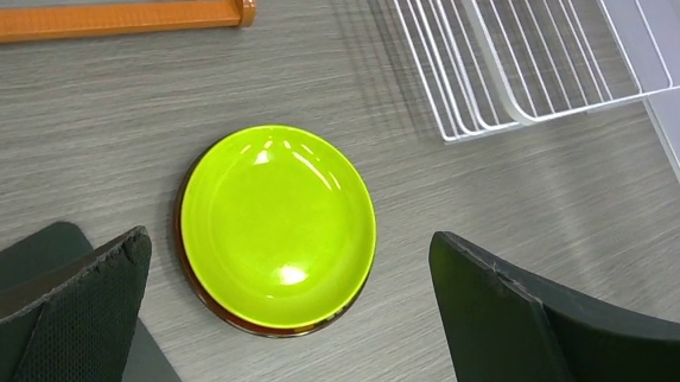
- Need depth of the dark red plate near (269, 332) from the camera. Roughly is fine. Tell me briefly.
- Approximately 32 cm.
- Planning a pinch grasp on the lime green round plate near (278, 228): how wide is it? Roughly is fine. Tell me briefly.
- I'd estimate 15 cm.
- Work out how far the lime green round plate near (278, 228) is from the camera's viewpoint. Roughly is fine. Tell me briefly.
- Its depth is about 35 cm.
- For the log: distance between the lime green round plate near (278, 228) and the dark red plate near (269, 332)? Roughly is fine. Tell me briefly.
- 8 cm
